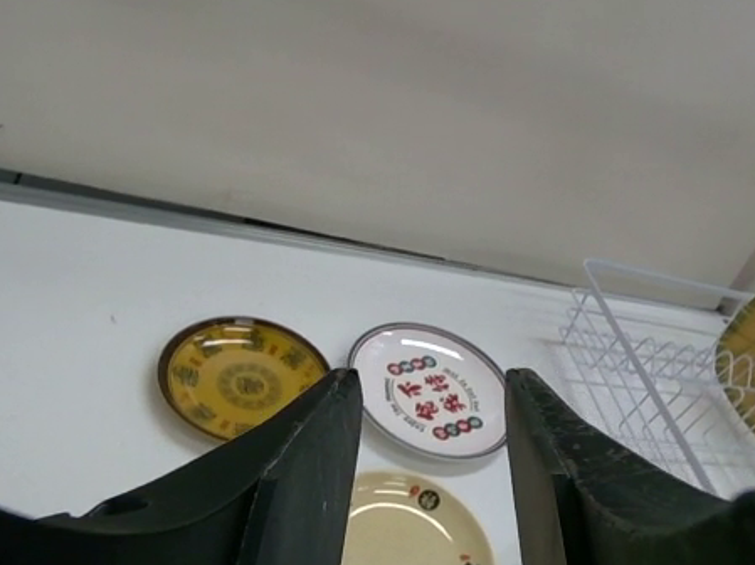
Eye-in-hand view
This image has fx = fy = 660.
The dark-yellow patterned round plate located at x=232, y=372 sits 0.449m from the gripper's fingertips.
